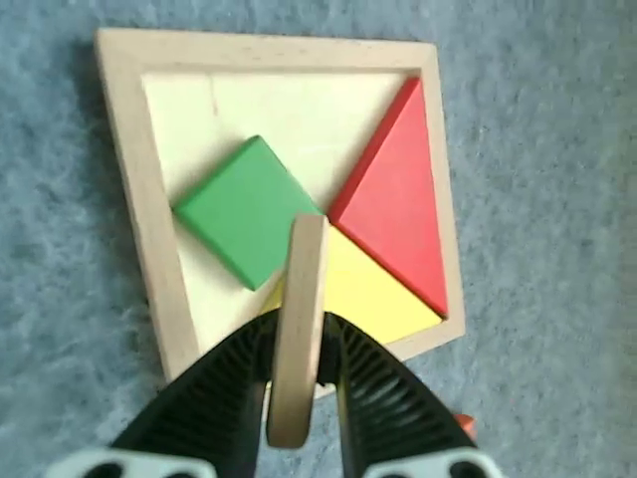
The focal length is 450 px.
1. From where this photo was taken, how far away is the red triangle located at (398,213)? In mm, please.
176 millimetres
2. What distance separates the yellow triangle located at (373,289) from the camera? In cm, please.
17.1 centimetres
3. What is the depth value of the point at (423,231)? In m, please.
0.184 metres
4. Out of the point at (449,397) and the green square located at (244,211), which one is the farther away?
the point at (449,397)
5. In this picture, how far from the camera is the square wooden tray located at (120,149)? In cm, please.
12.1 centimetres
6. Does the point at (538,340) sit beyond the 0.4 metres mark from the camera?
no
